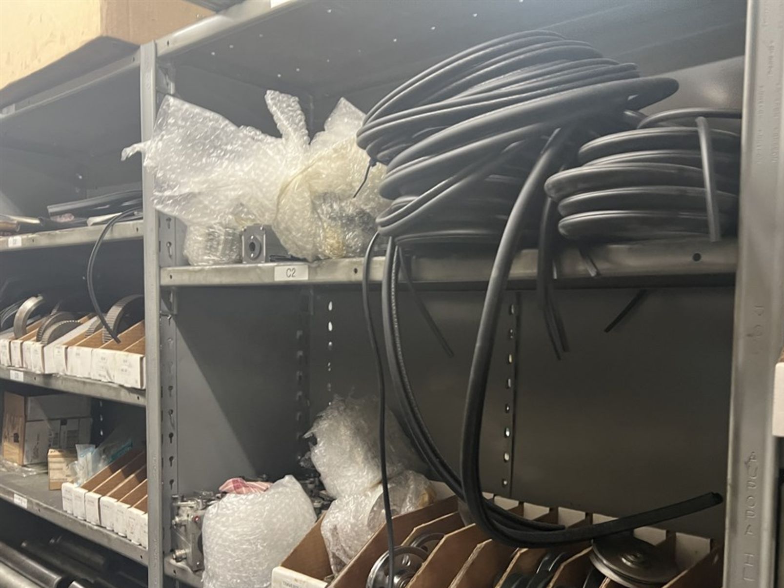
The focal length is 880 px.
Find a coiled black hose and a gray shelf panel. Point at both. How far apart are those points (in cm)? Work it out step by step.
Coiled black hose: pixel (489, 199), depth ≈ 129.9 cm
Gray shelf panel: pixel (479, 265), depth ≈ 139.6 cm
Difference across the image ≈ 8.8 cm
Depth difference = 139.6 - 129.9 = 9.7 cm
Distance = sqrt(difference across the image^2 + depth difference^2) = sqrt(8.8^2 + 9.7^2) = 13.1 cm
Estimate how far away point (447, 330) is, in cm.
208.0
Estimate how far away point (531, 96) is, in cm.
124.7
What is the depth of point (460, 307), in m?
2.051
